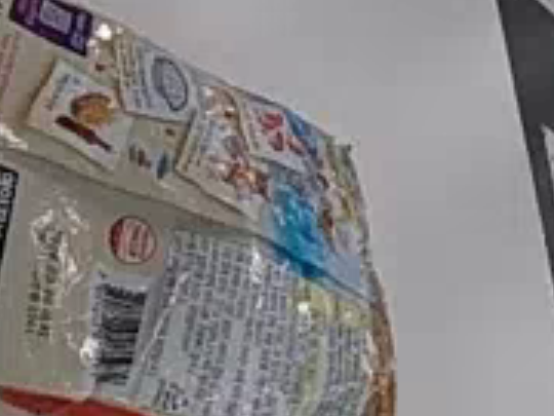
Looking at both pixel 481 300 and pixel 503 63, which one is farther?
pixel 503 63

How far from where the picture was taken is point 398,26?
19.80 inches

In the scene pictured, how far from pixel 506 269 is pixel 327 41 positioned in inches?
7.47

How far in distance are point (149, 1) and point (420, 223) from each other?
0.203 metres

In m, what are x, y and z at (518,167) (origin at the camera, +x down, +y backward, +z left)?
(-0.029, -0.540, -0.178)

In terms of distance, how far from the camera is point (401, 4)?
52.2 cm

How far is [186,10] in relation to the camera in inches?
13.74

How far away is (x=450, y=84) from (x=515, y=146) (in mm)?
77

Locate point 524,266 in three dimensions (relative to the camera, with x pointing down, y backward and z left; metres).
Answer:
(0.041, -0.484, -0.166)

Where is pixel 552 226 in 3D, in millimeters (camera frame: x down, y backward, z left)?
(71, -2471, -932)

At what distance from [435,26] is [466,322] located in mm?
247

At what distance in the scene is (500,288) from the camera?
1.473 feet

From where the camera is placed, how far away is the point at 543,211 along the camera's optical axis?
2.458 m

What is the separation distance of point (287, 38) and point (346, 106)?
0.053 m

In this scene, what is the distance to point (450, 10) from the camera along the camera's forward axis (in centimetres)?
57.8

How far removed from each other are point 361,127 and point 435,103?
10.0 centimetres

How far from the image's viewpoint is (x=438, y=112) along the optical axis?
0.490m

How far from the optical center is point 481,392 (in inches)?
15.34

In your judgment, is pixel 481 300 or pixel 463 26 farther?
pixel 463 26

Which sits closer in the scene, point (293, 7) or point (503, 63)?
point (293, 7)

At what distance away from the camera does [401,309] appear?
37.0 cm
